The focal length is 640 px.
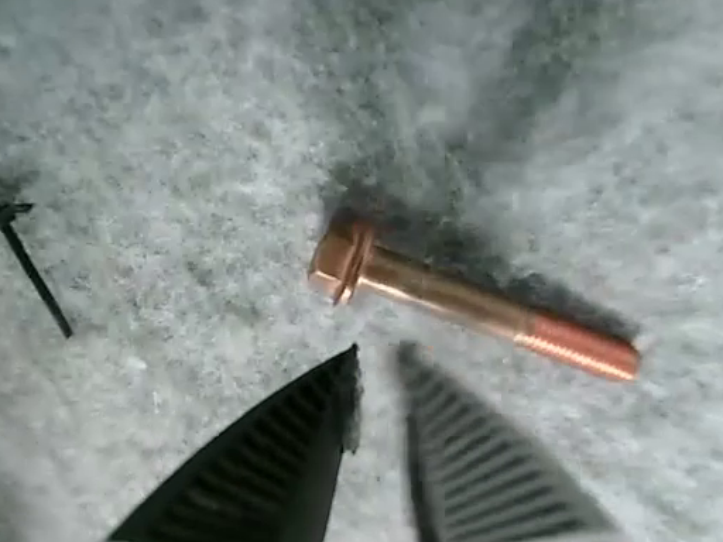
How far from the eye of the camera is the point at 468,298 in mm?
141

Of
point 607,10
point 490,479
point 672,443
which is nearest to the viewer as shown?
point 490,479

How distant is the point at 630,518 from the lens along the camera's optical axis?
171 mm

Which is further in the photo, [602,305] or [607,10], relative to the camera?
[602,305]

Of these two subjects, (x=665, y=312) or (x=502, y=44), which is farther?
(x=665, y=312)

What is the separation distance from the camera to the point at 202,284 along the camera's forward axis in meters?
0.155

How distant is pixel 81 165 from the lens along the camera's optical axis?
0.475 ft

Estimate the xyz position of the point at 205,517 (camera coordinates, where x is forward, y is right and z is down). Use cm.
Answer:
(8.8, -2.1, 3.4)

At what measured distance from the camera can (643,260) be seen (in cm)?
13.5

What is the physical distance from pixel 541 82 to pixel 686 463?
0.104m

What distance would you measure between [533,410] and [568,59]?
8.4 cm

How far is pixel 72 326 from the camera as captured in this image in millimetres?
168

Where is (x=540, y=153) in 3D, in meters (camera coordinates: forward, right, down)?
(0.127, 0.036, -0.024)

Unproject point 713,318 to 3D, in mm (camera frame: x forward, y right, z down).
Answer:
(139, 78, 10)

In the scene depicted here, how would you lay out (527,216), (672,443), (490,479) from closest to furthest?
(490,479), (527,216), (672,443)

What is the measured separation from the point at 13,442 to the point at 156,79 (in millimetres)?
127

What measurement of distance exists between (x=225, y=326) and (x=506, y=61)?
0.090m

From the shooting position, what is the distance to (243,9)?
123 millimetres

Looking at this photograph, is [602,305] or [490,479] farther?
[602,305]

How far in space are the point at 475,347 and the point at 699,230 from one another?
0.179ft

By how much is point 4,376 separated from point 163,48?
108 millimetres

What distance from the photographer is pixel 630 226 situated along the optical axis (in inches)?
5.18

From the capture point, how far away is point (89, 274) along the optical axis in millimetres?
159
